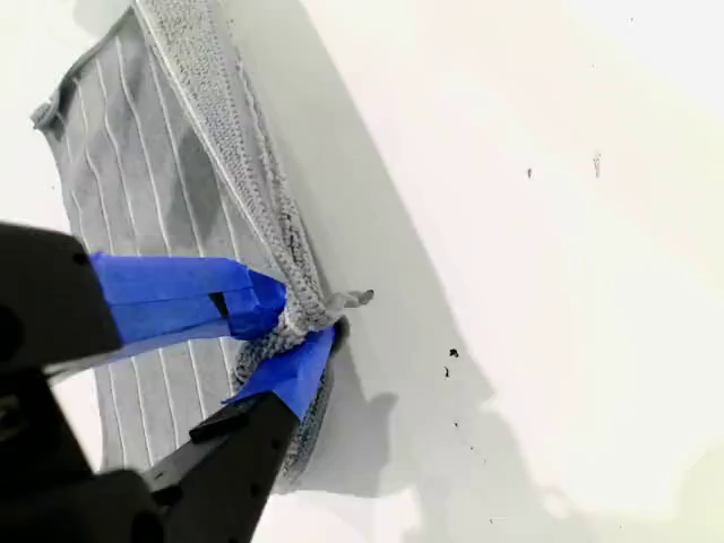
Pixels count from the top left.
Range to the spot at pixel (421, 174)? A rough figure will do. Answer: 7 in
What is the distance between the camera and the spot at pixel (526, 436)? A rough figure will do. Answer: 6 in
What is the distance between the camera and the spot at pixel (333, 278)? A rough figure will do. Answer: 8 in
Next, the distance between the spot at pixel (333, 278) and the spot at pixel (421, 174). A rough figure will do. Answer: 2 in
